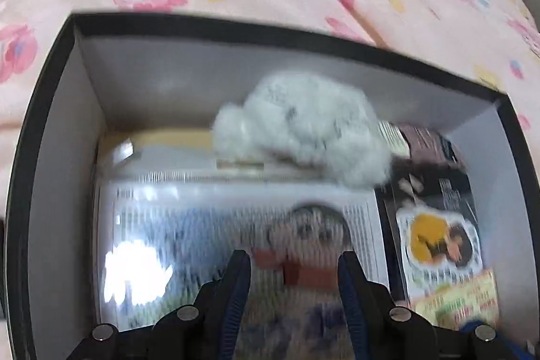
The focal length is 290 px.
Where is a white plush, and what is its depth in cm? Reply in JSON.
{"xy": [312, 120], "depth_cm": 14.4}
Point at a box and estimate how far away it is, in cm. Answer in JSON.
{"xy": [115, 71], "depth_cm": 11.9}
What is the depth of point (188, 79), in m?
0.137
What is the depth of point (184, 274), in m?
0.133
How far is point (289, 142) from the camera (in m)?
0.152
